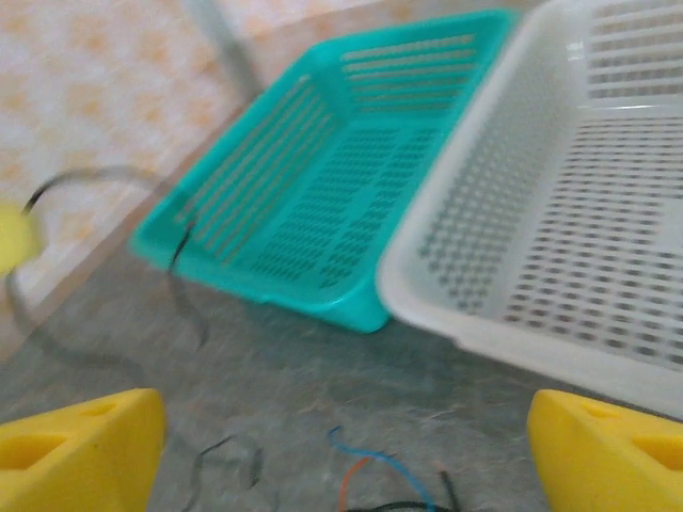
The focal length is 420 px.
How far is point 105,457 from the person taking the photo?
0.238 ft

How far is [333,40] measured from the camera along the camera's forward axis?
0.504 m

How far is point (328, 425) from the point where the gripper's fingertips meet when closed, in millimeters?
232

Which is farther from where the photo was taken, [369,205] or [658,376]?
[369,205]

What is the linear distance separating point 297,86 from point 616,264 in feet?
1.276

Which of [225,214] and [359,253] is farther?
[225,214]

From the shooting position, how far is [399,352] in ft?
1.052

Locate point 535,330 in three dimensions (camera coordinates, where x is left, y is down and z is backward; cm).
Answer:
(-12.9, 5.3, -28.3)

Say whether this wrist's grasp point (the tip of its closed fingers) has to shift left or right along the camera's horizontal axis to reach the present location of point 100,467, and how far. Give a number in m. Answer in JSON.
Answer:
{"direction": "left", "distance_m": 0.043}

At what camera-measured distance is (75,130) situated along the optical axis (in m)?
0.607

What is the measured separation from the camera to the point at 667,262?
0.907ft

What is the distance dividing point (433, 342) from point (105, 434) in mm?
268

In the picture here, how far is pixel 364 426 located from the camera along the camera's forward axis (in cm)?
29.5

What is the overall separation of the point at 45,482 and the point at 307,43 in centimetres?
71.1

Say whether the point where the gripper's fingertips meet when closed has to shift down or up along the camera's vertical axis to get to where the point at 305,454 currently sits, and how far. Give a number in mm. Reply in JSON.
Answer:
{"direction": "down", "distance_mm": 110}

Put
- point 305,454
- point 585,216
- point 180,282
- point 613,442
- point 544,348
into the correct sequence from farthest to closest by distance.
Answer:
point 180,282
point 585,216
point 305,454
point 544,348
point 613,442

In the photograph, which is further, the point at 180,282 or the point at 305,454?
the point at 180,282

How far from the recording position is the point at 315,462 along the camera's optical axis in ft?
0.955

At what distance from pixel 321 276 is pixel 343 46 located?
0.292 metres

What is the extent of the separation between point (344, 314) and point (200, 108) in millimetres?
613

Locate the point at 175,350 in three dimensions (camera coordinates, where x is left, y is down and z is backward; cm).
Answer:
(17.2, 9.9, -42.0)

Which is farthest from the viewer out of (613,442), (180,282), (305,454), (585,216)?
(180,282)

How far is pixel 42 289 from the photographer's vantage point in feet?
2.017

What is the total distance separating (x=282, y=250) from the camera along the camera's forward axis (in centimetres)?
44.9

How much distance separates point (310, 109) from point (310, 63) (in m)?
0.055

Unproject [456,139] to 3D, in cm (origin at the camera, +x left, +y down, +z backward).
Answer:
(-7.7, -8.0, -29.2)

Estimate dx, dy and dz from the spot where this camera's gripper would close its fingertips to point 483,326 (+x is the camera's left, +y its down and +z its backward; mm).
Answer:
(-64, -1, -100)
